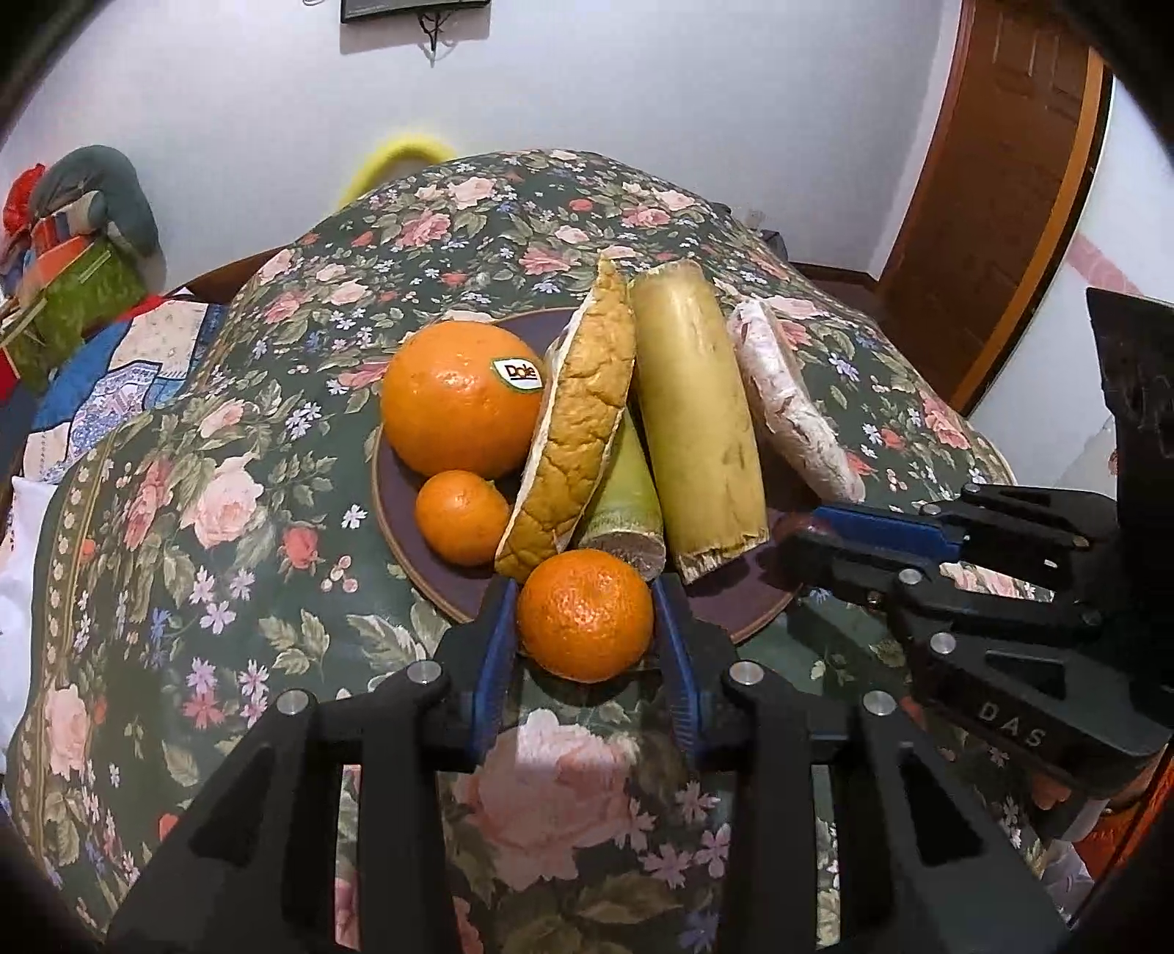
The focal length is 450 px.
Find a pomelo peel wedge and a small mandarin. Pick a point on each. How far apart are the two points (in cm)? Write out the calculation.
Pomelo peel wedge: at (579, 425), depth ≈ 12.3 cm
Small mandarin: at (461, 517), depth ≈ 13.5 cm
Gap across the image ≈ 4.5 cm
Depth gap = 13.5 − 12.3 = 1.2 cm
Straight-line distance = √(gap across the image² + depth gap²) = √(4.5² + 1.2²) = 4.7 cm
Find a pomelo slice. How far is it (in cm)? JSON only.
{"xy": [795, 400], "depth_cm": 15.2}
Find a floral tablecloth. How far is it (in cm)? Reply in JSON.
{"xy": [219, 514], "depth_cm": 14.6}
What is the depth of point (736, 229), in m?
0.508
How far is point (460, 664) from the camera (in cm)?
8.1
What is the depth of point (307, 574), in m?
0.143
